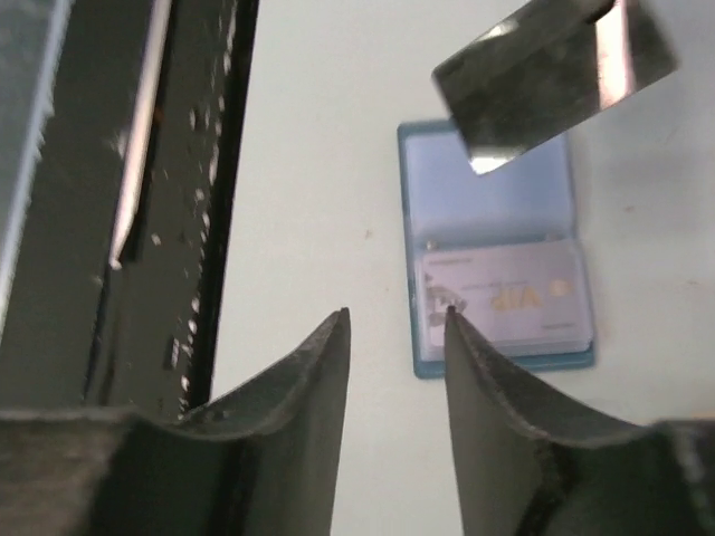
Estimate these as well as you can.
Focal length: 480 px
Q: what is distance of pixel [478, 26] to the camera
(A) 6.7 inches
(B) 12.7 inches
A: (B)
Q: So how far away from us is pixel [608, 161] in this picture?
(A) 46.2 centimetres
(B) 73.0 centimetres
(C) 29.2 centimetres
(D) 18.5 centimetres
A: (C)
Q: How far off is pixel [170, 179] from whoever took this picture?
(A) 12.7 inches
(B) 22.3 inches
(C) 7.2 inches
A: (A)
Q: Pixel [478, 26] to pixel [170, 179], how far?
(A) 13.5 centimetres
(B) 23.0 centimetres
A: (B)
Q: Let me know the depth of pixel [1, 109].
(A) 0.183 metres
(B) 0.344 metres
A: (B)
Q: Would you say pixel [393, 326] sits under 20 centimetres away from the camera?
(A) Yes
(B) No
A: (B)
